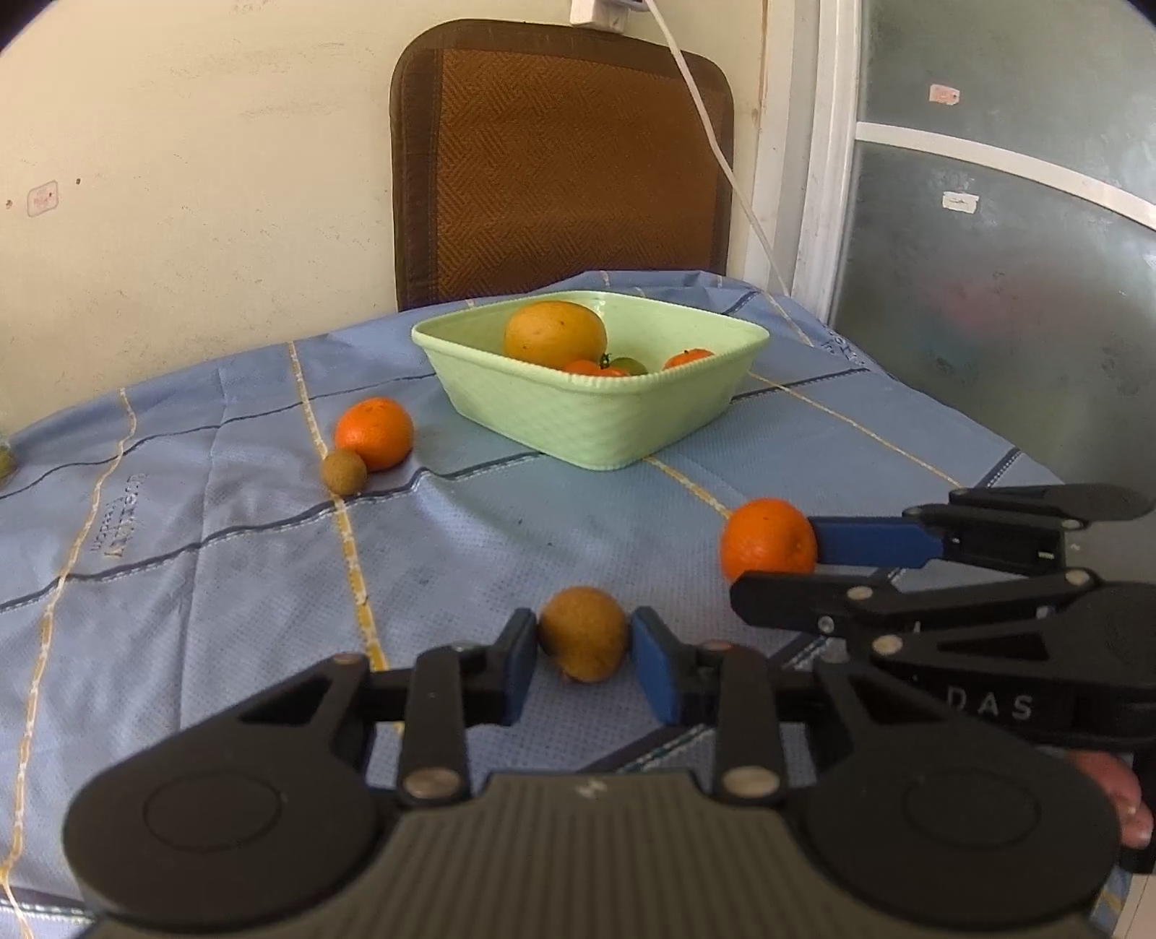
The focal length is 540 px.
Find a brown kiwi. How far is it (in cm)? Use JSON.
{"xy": [584, 634], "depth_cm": 14.6}
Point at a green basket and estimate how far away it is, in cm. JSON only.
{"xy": [599, 419], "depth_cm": 24.0}
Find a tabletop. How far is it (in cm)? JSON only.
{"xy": [216, 578], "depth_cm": 18.4}
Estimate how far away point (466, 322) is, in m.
0.340
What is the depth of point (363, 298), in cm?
42.3
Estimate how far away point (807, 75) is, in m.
0.459
